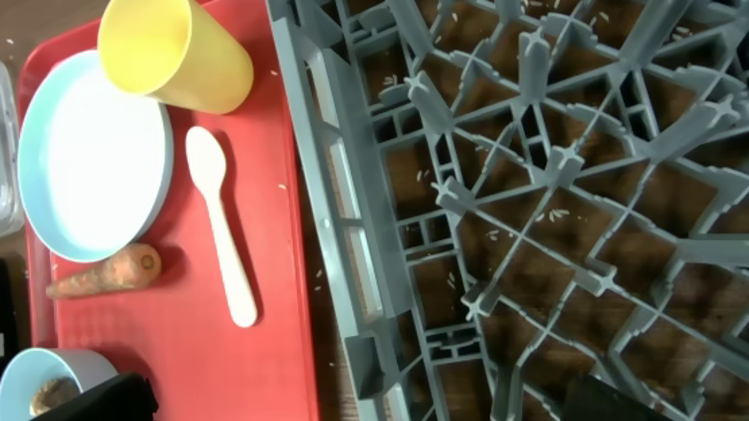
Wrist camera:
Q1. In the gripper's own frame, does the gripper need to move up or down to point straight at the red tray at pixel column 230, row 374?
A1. down

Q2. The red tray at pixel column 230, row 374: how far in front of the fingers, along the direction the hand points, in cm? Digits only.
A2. 19

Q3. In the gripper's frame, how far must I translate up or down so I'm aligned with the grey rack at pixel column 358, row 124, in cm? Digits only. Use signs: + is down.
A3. -2

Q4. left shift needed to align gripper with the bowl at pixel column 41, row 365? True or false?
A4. True

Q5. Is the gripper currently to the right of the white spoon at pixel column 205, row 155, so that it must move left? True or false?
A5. True

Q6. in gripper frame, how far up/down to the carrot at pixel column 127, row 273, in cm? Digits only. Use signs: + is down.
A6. 10

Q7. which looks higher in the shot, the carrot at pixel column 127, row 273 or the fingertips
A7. The carrot at pixel column 127, row 273

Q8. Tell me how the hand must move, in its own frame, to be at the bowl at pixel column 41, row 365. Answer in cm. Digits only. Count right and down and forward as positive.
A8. (-27, 18, 21)

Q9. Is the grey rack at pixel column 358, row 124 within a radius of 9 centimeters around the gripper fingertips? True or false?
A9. False

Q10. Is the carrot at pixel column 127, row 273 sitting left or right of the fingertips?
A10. left

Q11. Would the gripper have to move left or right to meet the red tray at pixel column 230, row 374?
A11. left

